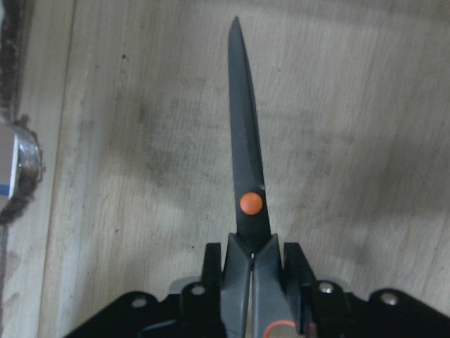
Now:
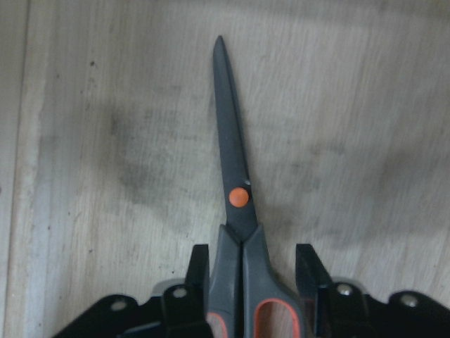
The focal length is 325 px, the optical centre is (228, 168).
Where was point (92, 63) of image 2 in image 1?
[123, 56]
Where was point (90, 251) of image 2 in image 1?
[116, 230]
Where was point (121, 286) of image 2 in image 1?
[145, 263]
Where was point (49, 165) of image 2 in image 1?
[86, 148]
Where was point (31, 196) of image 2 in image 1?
[70, 176]
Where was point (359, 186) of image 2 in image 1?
[367, 173]
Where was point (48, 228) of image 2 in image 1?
[83, 207]
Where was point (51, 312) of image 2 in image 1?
[81, 286]
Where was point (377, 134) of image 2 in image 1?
[384, 126]
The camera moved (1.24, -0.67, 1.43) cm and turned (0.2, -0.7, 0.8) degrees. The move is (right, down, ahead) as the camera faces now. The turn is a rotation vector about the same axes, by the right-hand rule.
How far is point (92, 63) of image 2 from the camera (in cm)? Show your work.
Same point in image 1: (123, 56)
Lens distortion: small
Without the rotation = (123, 56) rotated by (-0.2, 0.7, -0.8) degrees = (126, 59)
Parallax in x = 126 - 92 = 34 px
Pixels from centre = 126 - 228 = -102 px
Depth = (focal length · move right - pixels from centre · move ahead) / parallax = (325 · 1.24 - (-102) · 1.43) / 34 = (403 - (-145.86)) / 34 = 548.86 / 34 = 16.1 cm
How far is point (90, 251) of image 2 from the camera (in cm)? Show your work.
Same point in image 1: (116, 230)
Lens distortion: small
Without the rotation = (116, 230) rotated by (-0.2, 0.7, -0.8) degrees = (121, 232)
Parallax in x = 121 - 90 = 31 px
Pixels from centre = 121 - 228 = -107 px
Depth = (focal length · move right - pixels from centre · move ahead) / parallax = (325 · 1.24 - (-107) · 1.43) / 31 = (403 - (-153.01)) / 31 = 556.01 / 31 = 17.9 cm
